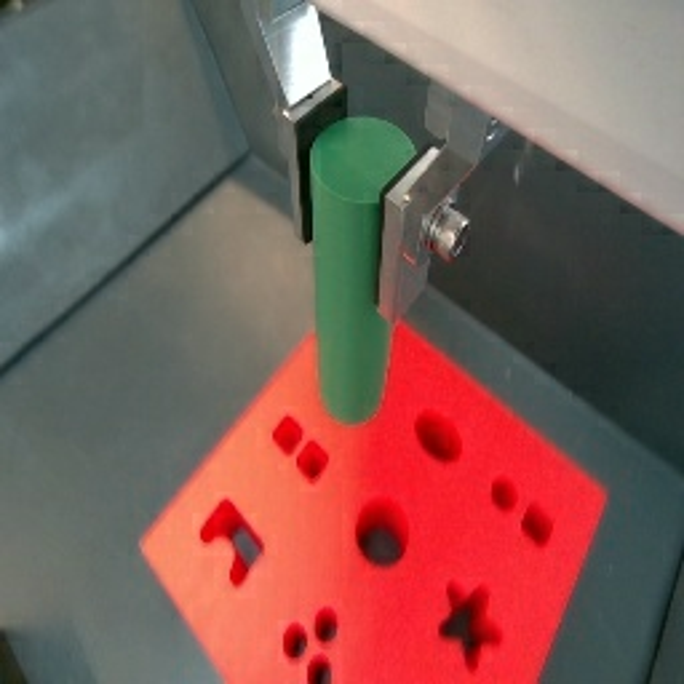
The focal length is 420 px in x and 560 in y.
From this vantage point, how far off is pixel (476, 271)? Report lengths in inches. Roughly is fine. Estimated at 15in.
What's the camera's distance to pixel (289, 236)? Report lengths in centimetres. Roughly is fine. Maybe 48cm.
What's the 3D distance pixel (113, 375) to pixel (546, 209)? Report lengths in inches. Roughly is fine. roughly 16in
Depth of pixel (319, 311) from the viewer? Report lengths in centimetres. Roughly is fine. Estimated at 15cm.
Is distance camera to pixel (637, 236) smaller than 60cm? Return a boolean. true
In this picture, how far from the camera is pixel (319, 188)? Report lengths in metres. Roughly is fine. Somewhere near 0.12m.
